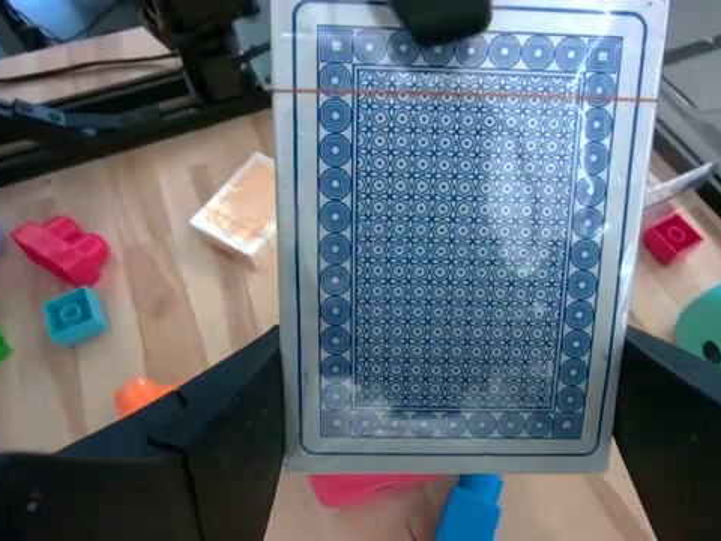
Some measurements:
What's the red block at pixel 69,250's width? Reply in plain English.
The physical width of the red block at pixel 69,250 comes out to 0.041 metres.
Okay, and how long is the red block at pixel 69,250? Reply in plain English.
The actual length of the red block at pixel 69,250 is close to 0.067 metres.
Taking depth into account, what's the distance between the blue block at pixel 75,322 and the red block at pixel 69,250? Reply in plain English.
The red block at pixel 69,250 lies at a distance from the blue block at pixel 75,322 of about 0.060 metres.
